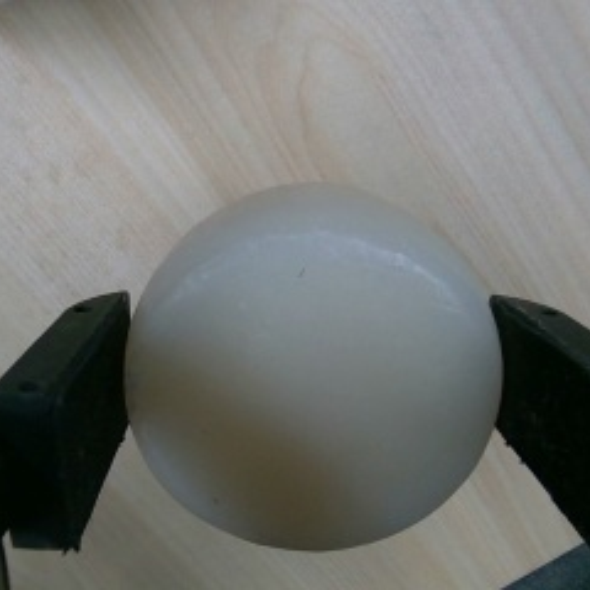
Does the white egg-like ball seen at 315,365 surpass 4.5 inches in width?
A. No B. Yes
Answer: A
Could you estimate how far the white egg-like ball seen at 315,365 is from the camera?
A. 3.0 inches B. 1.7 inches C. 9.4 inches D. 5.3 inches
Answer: A
